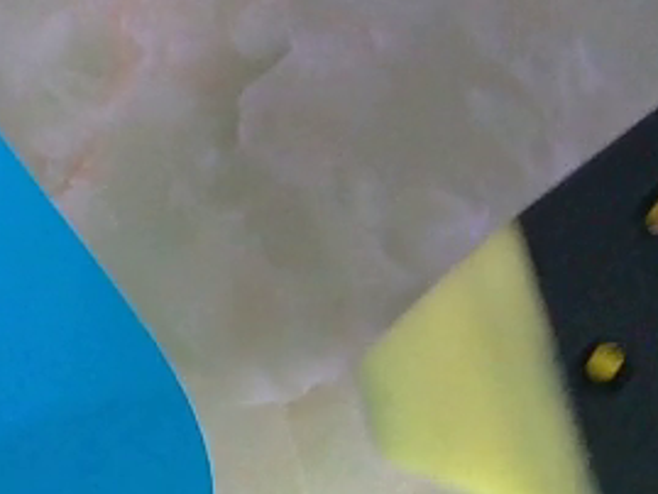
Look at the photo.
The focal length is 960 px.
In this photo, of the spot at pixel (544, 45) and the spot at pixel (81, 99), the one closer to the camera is the spot at pixel (81, 99).
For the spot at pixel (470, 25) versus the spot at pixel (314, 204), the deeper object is the spot at pixel (470, 25).
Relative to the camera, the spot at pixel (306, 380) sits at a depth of 17.6 cm.
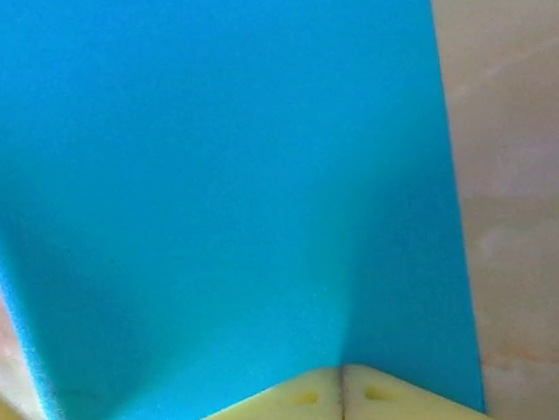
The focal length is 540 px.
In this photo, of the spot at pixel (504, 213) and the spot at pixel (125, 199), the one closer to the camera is the spot at pixel (504, 213).
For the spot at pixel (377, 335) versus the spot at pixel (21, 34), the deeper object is the spot at pixel (21, 34).
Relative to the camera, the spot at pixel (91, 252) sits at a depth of 13.2 cm.
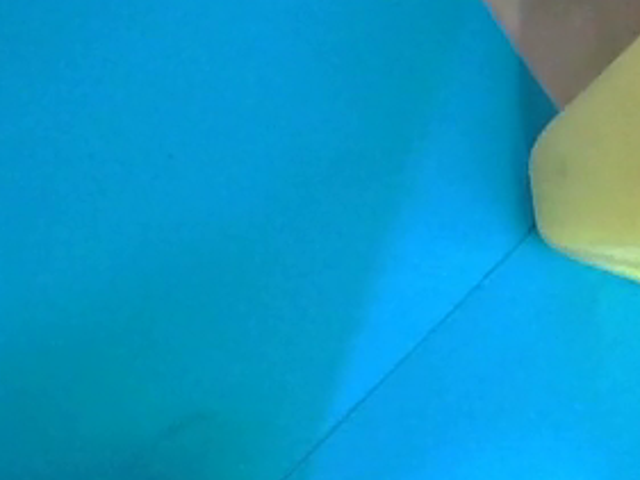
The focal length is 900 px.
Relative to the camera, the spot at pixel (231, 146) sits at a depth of 10.7 cm.
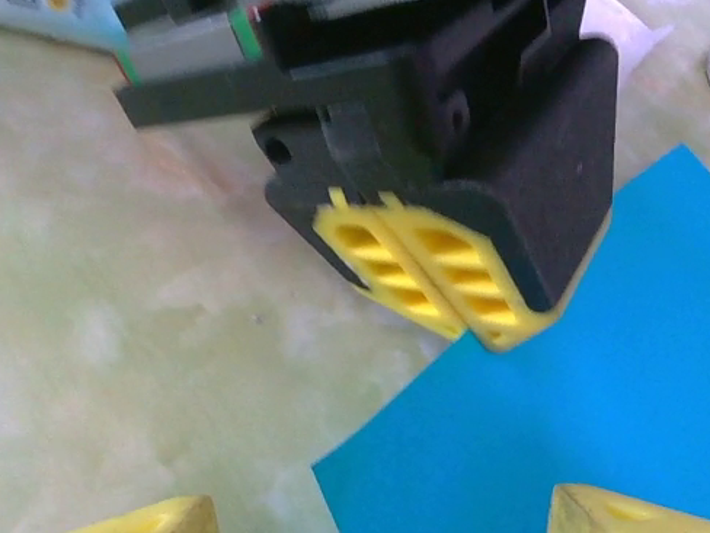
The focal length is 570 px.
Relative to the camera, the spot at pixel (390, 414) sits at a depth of 14.9 cm.
